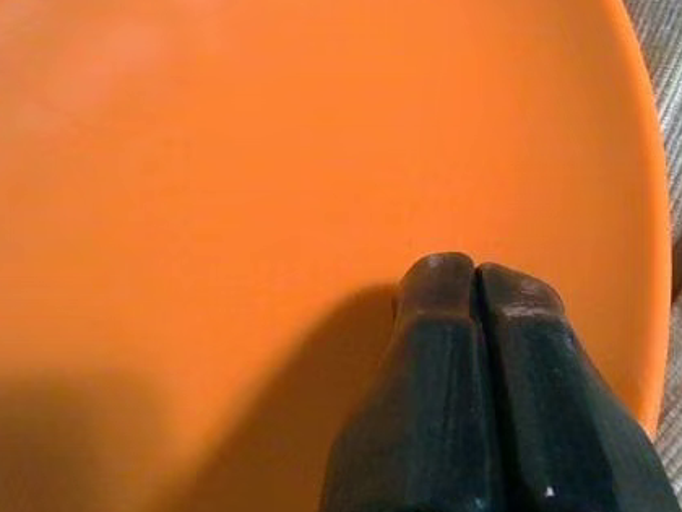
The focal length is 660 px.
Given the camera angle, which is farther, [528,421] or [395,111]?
[395,111]

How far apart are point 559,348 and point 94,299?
0.289 ft

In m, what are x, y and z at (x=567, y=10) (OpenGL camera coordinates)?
(0.042, 0.045, -0.118)

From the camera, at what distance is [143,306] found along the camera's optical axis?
0.12 m

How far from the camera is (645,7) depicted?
12.0cm

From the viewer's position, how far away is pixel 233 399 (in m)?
0.11

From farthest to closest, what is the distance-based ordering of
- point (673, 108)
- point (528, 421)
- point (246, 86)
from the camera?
point (246, 86) → point (673, 108) → point (528, 421)

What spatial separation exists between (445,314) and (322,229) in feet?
0.16

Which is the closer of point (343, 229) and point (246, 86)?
point (343, 229)

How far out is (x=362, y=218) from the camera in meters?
0.12

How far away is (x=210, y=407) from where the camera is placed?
0.11 meters

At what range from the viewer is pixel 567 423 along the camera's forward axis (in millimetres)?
61

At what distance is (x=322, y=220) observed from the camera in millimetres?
119

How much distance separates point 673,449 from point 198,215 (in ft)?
0.29

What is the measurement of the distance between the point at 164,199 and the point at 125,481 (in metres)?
0.05

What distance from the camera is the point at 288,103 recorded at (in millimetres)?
134

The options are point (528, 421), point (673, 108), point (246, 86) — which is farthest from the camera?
point (246, 86)

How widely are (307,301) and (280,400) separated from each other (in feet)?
0.06

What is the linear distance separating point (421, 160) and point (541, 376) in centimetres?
6.2

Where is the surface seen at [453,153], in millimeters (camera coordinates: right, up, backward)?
(20, 18, -118)

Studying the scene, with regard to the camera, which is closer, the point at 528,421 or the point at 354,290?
the point at 528,421

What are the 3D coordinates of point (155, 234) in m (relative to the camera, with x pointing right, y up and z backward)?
(-0.034, 0.004, -0.129)

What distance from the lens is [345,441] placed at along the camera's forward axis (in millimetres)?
67
